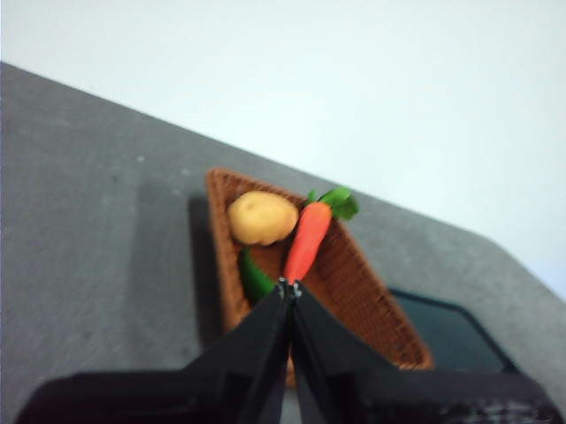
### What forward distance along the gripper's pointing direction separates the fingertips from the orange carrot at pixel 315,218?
About 35.3 centimetres

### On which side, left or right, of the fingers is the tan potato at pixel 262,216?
Left

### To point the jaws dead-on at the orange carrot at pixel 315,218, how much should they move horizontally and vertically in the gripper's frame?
Right 3.2 centimetres / down 11.1 centimetres

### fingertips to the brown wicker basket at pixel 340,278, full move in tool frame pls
Right 6.1 centimetres / down 16.8 centimetres / forward 30.3 centimetres

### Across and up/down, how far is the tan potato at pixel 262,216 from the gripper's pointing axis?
Left 3.1 centimetres / down 9.3 centimetres

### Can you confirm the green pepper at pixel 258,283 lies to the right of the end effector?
No

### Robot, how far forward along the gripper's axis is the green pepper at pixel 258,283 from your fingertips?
About 22.8 centimetres

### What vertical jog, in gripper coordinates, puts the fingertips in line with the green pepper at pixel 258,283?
Down 13.0 centimetres

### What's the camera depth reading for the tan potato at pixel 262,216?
About 45.7 centimetres

